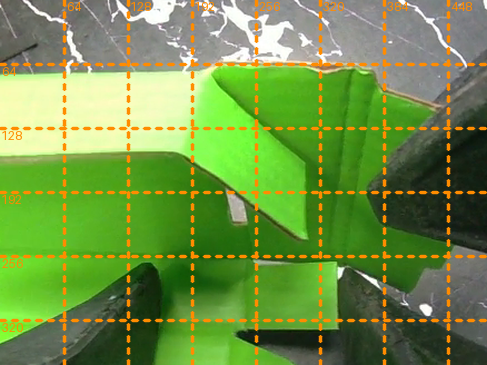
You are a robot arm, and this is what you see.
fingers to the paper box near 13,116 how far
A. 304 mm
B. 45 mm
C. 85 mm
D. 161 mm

C.

